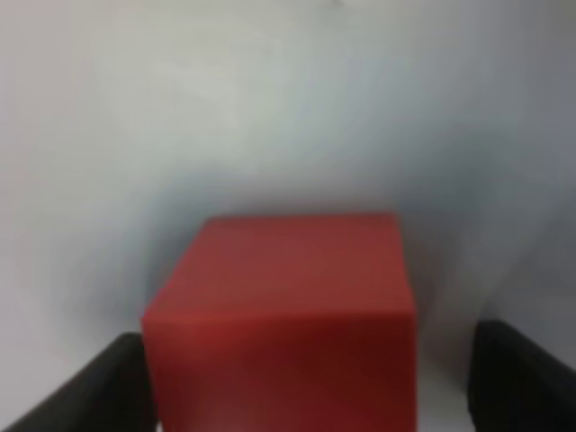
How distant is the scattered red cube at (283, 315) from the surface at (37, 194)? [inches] 2.7 in
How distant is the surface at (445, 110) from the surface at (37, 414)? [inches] 3.5 in
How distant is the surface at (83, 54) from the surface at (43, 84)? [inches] 0.4 in
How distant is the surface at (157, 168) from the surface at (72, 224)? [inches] 0.9 in
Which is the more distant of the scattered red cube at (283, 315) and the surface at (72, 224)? the surface at (72, 224)
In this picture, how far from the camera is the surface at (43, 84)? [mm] 109 mm
